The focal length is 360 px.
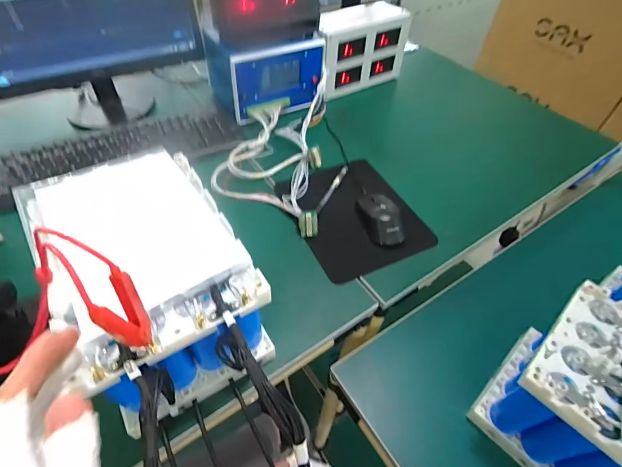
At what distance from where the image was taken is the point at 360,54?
2.660ft

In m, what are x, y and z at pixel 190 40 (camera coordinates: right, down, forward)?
(-0.251, -0.402, 0.737)

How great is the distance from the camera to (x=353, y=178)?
664 mm

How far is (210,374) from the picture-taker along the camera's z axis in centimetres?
40.7

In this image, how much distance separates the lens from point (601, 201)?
80.4 centimetres

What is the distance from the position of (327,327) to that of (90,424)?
36.0 centimetres

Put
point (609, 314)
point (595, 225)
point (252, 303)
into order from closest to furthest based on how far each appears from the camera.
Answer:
point (252, 303) < point (609, 314) < point (595, 225)

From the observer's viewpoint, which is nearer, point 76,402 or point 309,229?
point 76,402

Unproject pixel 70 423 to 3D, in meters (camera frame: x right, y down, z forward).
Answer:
(-0.124, 0.098, 0.181)

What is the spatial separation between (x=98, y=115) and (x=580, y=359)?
94.7 centimetres

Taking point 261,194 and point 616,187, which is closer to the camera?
point 261,194

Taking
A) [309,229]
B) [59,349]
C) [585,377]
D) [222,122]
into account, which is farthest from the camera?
[222,122]

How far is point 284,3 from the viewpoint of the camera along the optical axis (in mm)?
660

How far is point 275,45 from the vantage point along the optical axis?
0.704 m

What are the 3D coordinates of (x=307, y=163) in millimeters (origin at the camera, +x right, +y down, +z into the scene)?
(-7, -133, 679)

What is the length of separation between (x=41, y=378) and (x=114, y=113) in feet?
2.354

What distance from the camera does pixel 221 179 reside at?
0.637 m

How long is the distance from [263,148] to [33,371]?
0.570 m

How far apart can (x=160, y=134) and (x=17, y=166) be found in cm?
24.3

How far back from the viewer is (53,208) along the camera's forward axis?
0.365 metres

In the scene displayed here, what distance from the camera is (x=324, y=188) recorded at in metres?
0.644

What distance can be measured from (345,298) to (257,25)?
0.534 meters

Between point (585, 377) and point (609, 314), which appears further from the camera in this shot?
point (609, 314)
